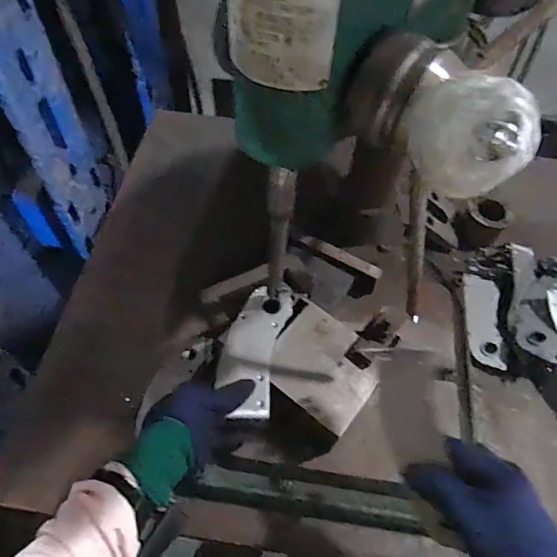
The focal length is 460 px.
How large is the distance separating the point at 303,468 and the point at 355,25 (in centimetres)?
49.4

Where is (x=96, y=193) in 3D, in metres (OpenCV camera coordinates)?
(-0.408, -0.191, 1.024)

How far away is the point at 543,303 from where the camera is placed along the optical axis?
711mm

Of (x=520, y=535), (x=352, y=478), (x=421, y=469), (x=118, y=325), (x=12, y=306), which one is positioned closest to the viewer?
(x=520, y=535)

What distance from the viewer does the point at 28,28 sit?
0.71 meters

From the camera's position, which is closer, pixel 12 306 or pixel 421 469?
pixel 421 469

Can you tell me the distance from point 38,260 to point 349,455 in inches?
32.31

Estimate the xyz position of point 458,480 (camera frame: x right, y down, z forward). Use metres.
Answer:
(0.152, 0.171, 0.386)

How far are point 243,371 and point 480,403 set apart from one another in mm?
378

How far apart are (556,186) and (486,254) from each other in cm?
54.9

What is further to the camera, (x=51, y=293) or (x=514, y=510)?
(x=51, y=293)

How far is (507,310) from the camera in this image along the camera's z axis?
732mm

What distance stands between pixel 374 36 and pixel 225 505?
20.94 inches

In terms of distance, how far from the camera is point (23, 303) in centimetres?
102.8

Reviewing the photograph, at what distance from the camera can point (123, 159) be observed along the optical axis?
1017mm

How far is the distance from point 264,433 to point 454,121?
495mm

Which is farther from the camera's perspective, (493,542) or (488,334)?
(488,334)

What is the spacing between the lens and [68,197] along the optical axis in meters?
0.92

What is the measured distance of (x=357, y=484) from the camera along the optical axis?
0.57 meters

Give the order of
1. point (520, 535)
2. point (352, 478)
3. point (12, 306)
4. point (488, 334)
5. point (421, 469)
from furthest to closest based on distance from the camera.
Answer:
point (12, 306)
point (488, 334)
point (352, 478)
point (421, 469)
point (520, 535)

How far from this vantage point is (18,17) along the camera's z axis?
0.69 meters

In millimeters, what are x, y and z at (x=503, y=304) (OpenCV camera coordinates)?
(367, 42, 743)

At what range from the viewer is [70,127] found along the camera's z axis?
86.8cm
